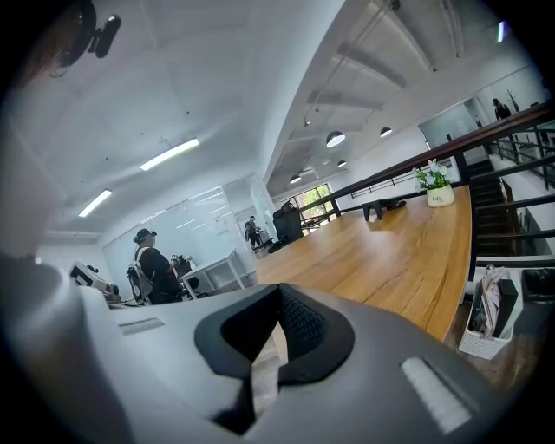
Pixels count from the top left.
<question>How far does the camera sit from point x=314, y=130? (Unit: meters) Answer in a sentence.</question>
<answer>Relative to the camera, point x=314, y=130 sits at a depth of 3.33 m.</answer>
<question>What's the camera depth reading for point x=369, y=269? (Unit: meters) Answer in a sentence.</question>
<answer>Measured from the camera, point x=369, y=269 is 0.31 m away.</answer>
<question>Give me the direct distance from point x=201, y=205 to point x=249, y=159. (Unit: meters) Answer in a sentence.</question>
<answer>The direct distance between point x=201, y=205 and point x=249, y=159 works out to 1.50 m.</answer>
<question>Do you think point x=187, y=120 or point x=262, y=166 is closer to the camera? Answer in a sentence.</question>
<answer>Out of point x=187, y=120 and point x=262, y=166, closest to the camera is point x=187, y=120.</answer>
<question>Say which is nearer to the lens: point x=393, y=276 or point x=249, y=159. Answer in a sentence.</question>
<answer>Comparing point x=393, y=276 and point x=249, y=159, the smaller distance from the camera belongs to point x=393, y=276.</answer>
